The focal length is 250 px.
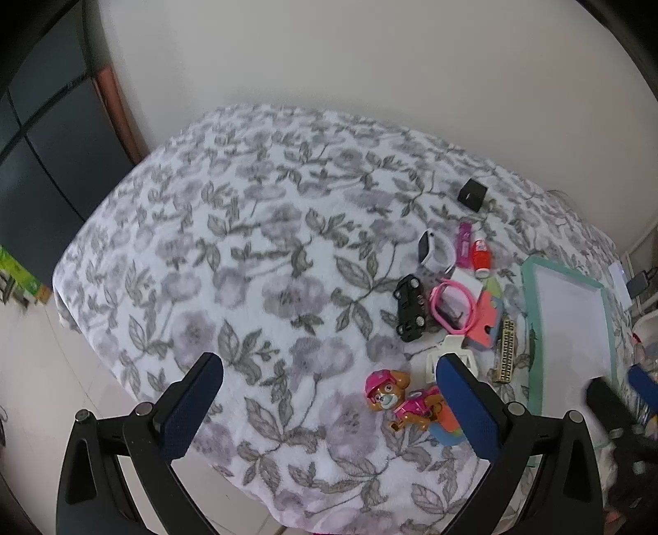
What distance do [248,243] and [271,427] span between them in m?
0.237

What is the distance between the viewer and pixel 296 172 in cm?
41.9

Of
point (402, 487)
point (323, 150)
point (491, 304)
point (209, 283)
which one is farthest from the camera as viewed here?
point (323, 150)

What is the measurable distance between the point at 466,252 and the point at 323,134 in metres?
0.398

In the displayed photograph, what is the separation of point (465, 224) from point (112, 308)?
0.563m

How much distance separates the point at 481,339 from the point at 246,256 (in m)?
0.309

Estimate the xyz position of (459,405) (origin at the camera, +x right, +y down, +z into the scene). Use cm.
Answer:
(5.3, 4.9, 8.3)

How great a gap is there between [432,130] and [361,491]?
0.692 metres

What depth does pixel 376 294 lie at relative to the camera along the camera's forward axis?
0.296 meters

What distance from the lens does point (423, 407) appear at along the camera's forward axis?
19.9 cm

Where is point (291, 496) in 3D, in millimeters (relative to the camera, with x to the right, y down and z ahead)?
(-36, 210, 180)

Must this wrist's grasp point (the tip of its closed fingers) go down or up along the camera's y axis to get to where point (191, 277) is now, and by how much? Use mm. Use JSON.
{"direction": "up", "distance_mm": 42}

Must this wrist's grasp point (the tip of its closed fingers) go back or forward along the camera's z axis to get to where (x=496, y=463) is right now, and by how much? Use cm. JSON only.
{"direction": "back", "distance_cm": 8.8}

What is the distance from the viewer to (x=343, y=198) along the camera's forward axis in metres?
0.378

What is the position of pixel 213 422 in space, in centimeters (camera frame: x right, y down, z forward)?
(-12.1, 14.8, 21.7)

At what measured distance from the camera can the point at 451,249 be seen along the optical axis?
31.2cm

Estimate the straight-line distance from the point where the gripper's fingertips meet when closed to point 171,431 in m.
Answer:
0.088

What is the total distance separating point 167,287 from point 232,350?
14.1cm

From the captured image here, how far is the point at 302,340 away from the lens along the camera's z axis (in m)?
0.267

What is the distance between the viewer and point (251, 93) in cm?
59.9

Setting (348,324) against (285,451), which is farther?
(348,324)

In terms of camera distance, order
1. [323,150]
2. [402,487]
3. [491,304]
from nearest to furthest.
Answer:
1. [402,487]
2. [491,304]
3. [323,150]

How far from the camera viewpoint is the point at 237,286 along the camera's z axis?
30.1 cm

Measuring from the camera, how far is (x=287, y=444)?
0.690ft

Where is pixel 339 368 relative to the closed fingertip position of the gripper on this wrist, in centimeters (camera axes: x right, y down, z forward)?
(1.2, 5.4, 12.2)

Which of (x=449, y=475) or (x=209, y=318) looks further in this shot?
(x=209, y=318)

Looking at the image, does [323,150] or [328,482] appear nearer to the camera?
[328,482]
